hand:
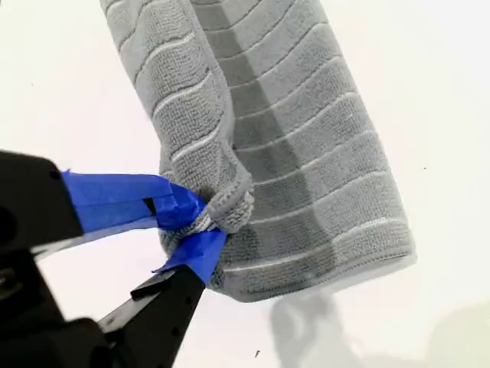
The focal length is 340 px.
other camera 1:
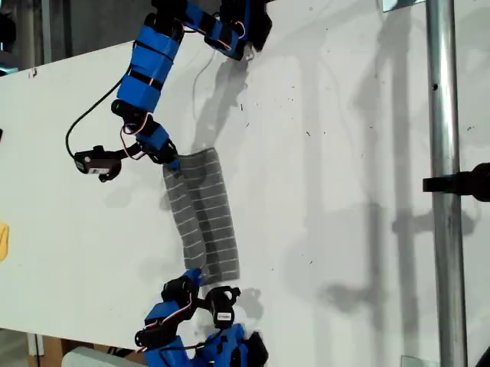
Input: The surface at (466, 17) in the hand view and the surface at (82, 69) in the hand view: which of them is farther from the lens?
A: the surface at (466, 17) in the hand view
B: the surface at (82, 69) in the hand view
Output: B
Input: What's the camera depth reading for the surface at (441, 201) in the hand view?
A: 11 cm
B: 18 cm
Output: B
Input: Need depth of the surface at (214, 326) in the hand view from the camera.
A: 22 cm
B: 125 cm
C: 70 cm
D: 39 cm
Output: A
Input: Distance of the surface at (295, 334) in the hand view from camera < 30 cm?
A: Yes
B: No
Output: A
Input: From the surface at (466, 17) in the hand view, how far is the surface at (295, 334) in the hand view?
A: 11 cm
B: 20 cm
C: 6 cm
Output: B
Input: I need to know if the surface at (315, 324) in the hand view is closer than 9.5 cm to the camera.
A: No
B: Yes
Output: A
